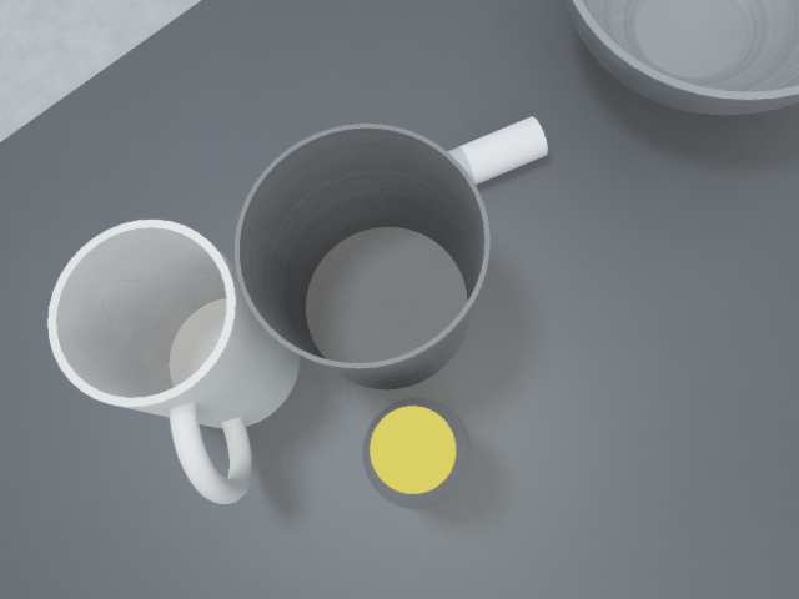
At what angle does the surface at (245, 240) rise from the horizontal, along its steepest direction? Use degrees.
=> around 86°
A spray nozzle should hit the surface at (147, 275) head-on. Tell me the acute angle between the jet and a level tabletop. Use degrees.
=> around 0°
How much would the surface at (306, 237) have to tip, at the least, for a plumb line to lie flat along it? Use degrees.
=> around 3°
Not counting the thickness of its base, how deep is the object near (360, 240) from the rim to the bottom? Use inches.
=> around 4 in
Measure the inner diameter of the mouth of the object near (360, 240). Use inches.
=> around 4 in
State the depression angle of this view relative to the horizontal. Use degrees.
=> around 75°
